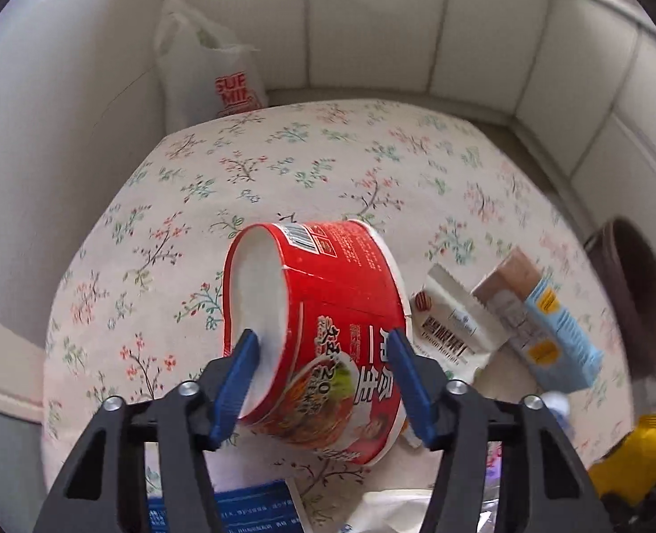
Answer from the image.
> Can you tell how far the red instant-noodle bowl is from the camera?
9.9 centimeters
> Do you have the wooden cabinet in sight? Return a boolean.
false
